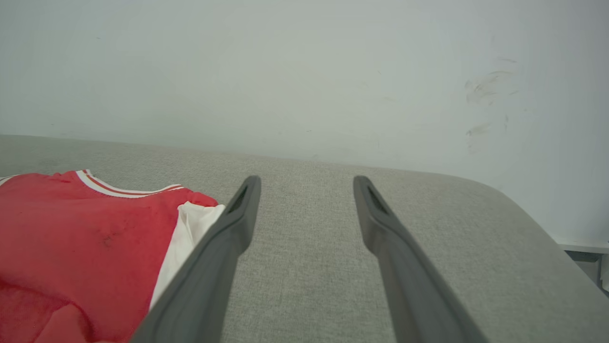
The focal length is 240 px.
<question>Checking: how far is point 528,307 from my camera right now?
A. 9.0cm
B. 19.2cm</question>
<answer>B.</answer>
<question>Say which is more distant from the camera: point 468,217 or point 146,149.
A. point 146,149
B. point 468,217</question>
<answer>A.</answer>
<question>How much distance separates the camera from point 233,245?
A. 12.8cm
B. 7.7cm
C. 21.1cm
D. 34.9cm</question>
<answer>B.</answer>
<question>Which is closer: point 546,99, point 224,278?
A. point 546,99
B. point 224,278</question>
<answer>B.</answer>
